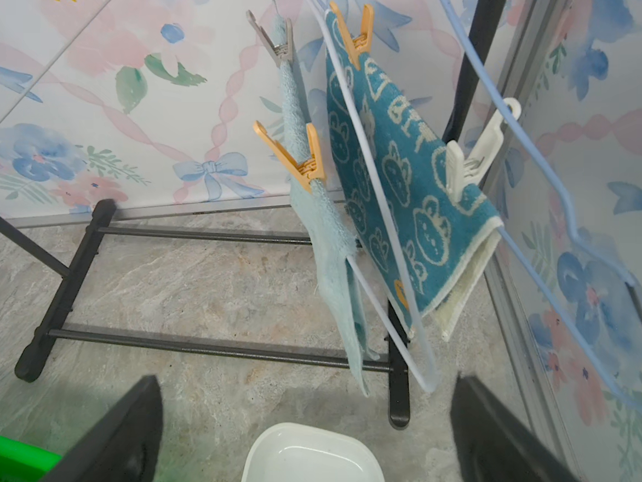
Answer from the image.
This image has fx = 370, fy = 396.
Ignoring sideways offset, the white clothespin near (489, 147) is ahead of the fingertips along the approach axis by 6 in.
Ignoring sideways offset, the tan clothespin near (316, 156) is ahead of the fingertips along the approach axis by 7 in.
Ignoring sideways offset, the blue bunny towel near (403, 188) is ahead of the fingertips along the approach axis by 9 in.
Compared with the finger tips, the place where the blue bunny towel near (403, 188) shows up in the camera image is higher.
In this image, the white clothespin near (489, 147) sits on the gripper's right.
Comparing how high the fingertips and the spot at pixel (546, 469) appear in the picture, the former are higher.
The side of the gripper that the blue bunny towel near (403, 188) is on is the right.
